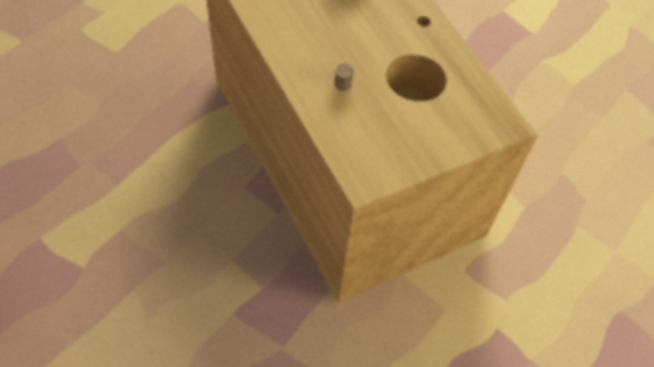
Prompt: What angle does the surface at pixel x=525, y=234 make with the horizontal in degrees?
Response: 0°

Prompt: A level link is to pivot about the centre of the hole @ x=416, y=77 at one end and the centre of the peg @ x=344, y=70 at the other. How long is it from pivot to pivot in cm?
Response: 2.6 centimeters

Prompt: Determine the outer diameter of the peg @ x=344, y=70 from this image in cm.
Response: 0.6 centimeters

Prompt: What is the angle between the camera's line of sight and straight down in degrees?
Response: 33°

